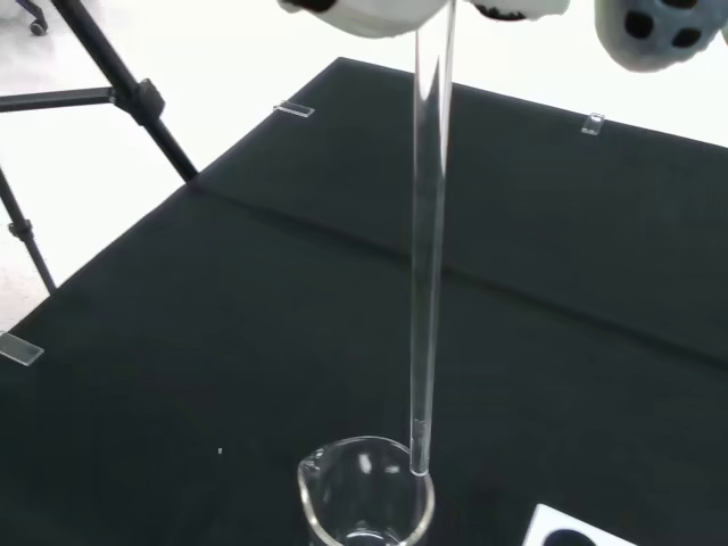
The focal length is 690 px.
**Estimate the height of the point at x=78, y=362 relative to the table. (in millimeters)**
around 0 millimeters

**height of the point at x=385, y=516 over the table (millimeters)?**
around 36 millimeters

